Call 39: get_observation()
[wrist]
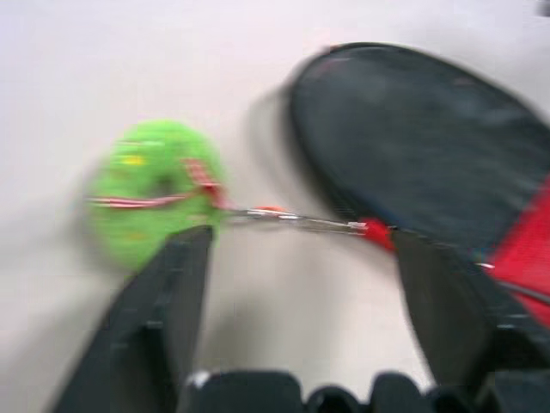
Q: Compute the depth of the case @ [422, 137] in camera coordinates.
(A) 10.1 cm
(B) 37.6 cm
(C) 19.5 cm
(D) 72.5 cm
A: C
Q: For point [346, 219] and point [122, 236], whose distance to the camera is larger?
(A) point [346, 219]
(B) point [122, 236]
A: A
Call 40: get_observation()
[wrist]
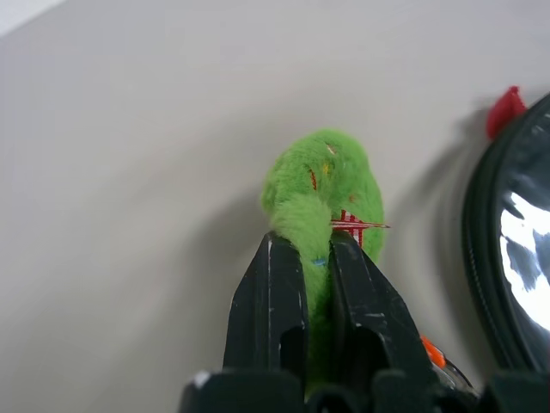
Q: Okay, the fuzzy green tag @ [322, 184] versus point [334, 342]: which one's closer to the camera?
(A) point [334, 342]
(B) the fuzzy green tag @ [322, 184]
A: A
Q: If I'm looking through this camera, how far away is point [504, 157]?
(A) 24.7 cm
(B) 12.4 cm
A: B
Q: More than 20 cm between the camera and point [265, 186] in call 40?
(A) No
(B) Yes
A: A
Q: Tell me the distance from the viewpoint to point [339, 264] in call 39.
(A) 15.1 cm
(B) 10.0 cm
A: A
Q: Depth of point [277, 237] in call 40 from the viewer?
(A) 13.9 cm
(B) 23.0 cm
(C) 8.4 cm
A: C
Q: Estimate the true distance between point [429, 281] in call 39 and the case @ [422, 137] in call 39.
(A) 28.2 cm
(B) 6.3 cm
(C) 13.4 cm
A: C
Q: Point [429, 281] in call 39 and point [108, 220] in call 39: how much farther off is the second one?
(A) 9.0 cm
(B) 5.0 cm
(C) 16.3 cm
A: B
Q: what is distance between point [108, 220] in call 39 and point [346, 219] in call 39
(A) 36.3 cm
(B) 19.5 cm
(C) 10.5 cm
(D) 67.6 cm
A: C
